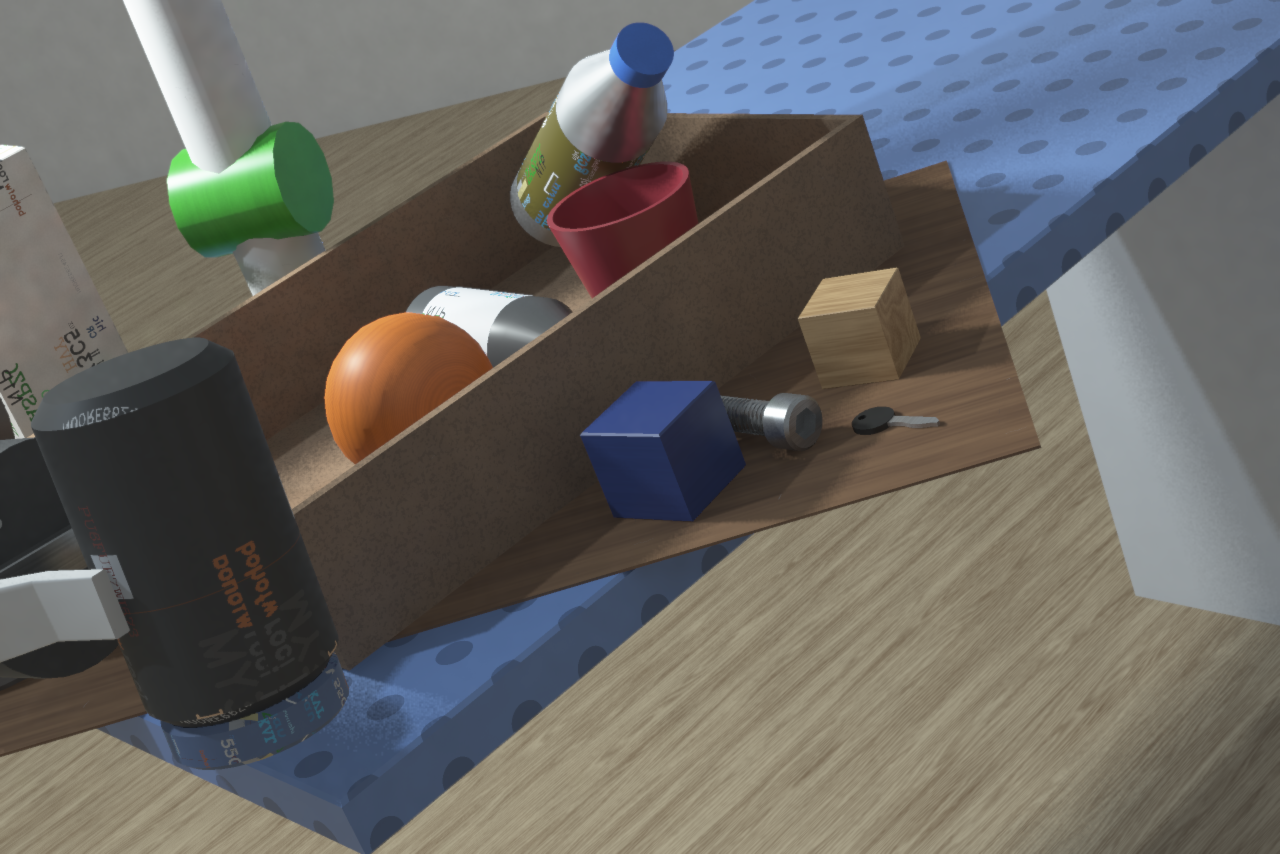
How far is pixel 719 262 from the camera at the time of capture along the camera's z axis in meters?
1.021

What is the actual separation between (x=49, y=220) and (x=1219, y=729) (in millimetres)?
1127

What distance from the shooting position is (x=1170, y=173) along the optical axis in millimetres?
1126

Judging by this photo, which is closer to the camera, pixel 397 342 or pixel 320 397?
pixel 397 342

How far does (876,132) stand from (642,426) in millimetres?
421

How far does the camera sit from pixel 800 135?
1.107 metres

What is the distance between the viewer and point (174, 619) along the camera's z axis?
642 mm

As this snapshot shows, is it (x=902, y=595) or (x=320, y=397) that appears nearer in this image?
(x=320, y=397)

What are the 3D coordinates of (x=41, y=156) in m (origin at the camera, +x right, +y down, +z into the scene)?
(-1.344, -0.607, 4.792)

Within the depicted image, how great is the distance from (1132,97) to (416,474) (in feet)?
1.618

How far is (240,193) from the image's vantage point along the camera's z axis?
1168 mm

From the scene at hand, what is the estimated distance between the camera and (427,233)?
3.994ft

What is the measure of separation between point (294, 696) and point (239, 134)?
0.571 m

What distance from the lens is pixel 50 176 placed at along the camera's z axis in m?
4.814

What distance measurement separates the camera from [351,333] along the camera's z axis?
1.192m

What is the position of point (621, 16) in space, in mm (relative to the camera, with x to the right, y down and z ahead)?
(-36, -807, 4197)

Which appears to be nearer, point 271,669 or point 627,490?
point 271,669

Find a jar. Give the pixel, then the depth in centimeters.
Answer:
(195, 550), 63.7 centimeters

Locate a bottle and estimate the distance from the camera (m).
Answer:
(595, 124), 1.085 m
